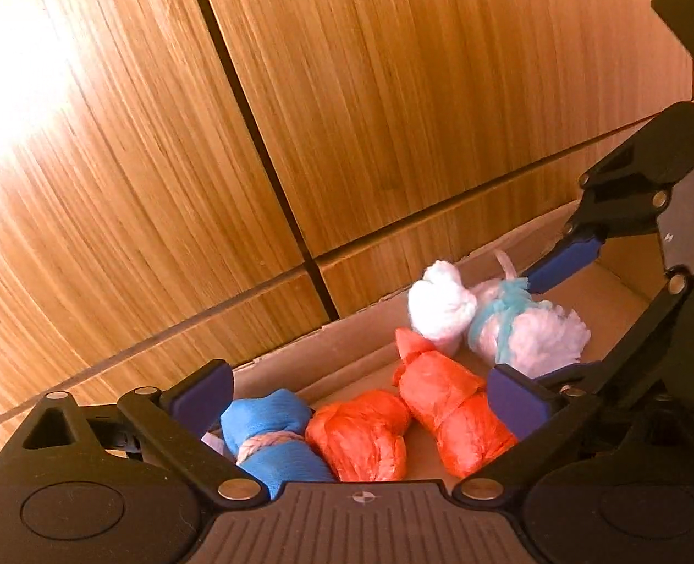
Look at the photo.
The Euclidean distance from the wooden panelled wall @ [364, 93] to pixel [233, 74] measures 7.9 centimetres.
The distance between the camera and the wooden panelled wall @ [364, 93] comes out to 23.1 centimetres.
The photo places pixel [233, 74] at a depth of 21.2 centimetres.
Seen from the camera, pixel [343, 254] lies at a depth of 28.9 centimetres.
